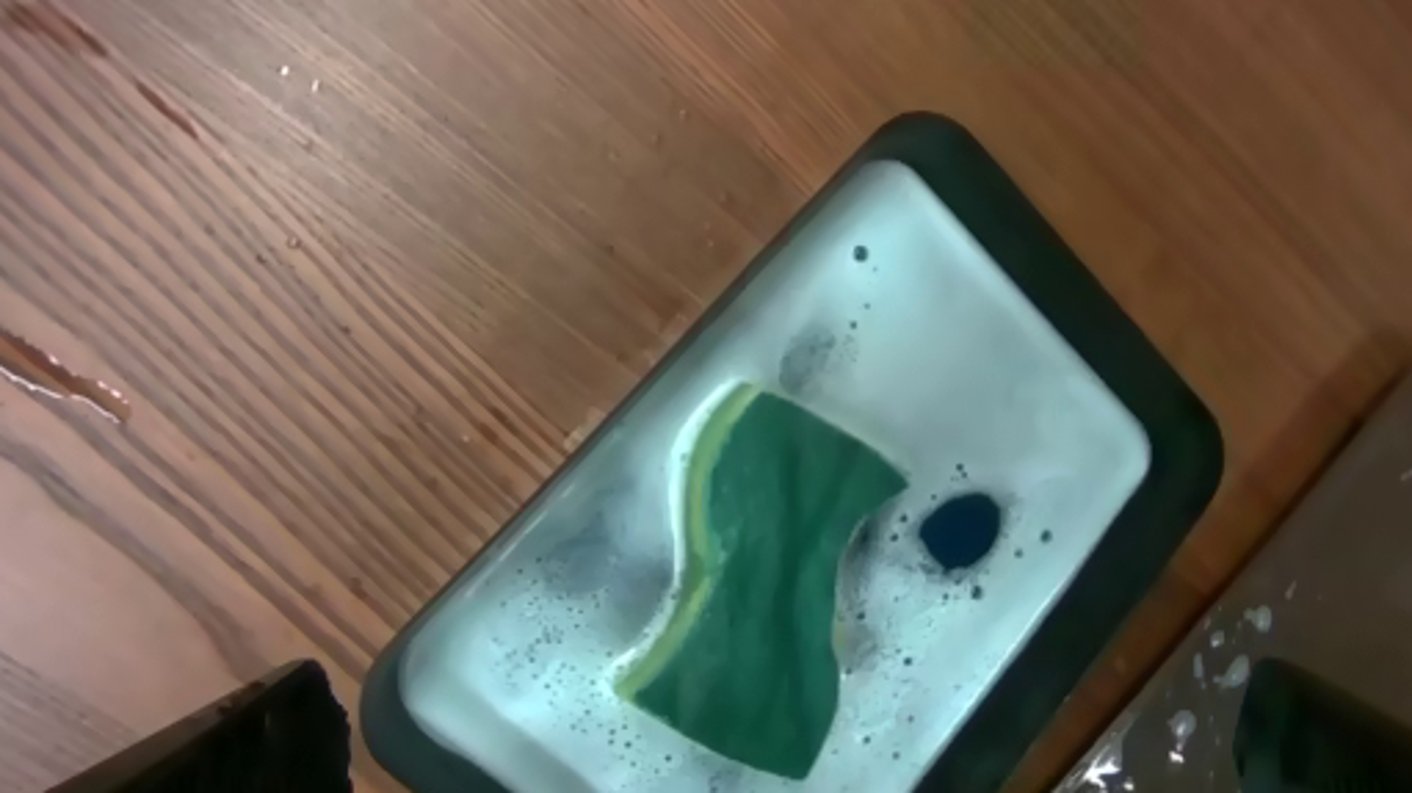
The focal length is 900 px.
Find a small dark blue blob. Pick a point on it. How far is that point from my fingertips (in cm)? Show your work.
Where the fingertips would meet: pixel (783, 709), depth: about 9.5 cm
Small dark blue blob: pixel (957, 534), depth: about 34.0 cm
Ahead = object depth - fingertip depth = 34.0 - 9.5 = 24.5 cm
Right of the fingertips: about 6.3 cm
Down from the fingertips: about 2.0 cm
Distance = sqrt(ahead^2 + right^2 + down^2) = sqrt(24.5^2 + 6.3^2 + 2.0^2) = 25.4 cm
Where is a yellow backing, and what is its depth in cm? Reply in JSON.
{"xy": [700, 507], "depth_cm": 29.3}
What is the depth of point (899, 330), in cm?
33.6
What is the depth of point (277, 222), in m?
0.279
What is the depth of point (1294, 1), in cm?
40.7
